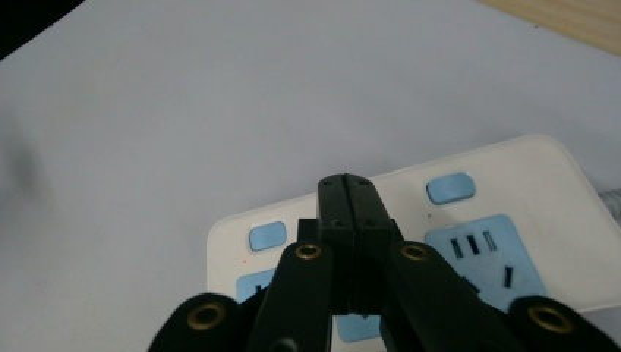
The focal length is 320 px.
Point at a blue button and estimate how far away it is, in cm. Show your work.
Location: (451, 188)
Edges: (428, 194), (472, 183)
Size in pixels = sqrt((472 - 428)^2 + (194 - 183)^2) = 45 px
True size: about 1.9 cm
Distance = focal length * true size / size in pixels = 320 * 1.9 / 45 = 13.5 cm
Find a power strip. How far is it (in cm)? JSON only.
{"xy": [498, 203], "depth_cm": 12.8}
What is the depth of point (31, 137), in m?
0.285
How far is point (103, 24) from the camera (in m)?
0.337
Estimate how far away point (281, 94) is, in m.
0.224
